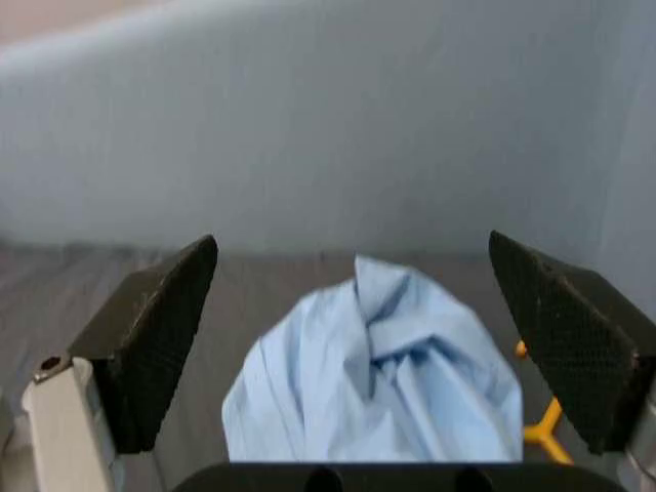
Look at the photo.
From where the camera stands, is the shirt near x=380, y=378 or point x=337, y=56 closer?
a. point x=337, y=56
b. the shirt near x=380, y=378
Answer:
b.
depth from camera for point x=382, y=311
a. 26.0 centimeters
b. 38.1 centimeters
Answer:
b.
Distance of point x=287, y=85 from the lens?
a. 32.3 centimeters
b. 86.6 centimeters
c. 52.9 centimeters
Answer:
c.
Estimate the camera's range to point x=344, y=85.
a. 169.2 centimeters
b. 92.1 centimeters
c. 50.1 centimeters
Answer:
c.
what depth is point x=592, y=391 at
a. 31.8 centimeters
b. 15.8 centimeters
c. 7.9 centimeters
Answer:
c.
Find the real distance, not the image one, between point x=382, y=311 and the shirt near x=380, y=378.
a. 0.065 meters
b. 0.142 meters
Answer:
a.
